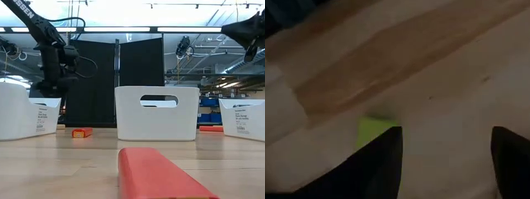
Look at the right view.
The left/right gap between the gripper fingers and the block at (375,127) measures 4.3 cm left.
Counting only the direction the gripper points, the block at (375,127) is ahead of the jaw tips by 6.4 cm.
